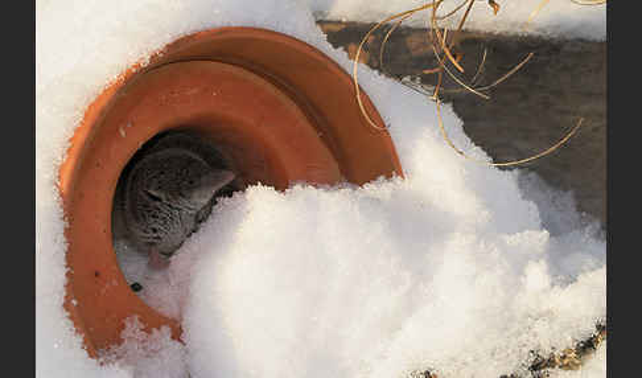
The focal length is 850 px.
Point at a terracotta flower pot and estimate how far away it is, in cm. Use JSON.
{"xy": [221, 107], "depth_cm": 83.5}
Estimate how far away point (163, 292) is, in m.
0.835
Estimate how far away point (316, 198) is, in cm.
84.3
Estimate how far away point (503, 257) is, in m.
0.820
